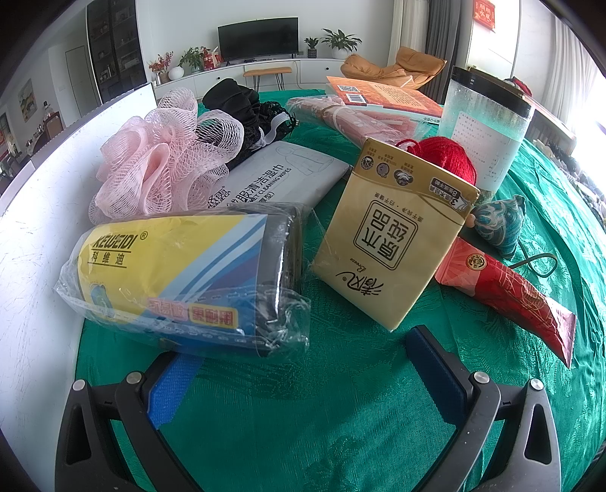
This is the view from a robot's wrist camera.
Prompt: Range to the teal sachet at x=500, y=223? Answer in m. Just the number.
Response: 0.124

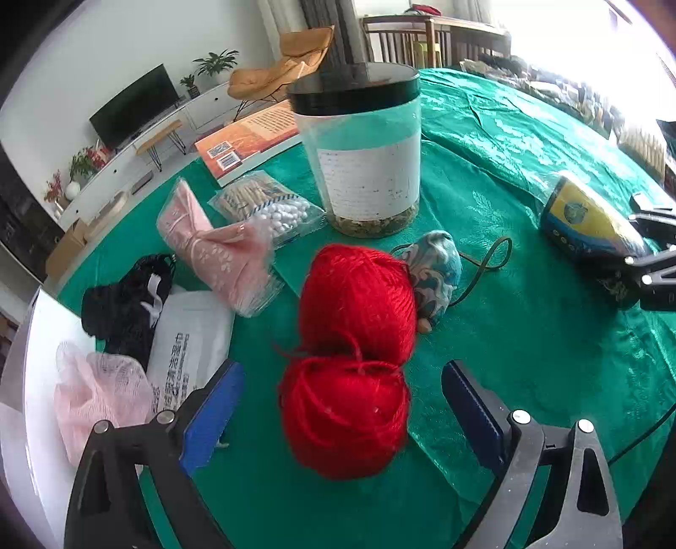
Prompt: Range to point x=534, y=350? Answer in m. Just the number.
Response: 0.111

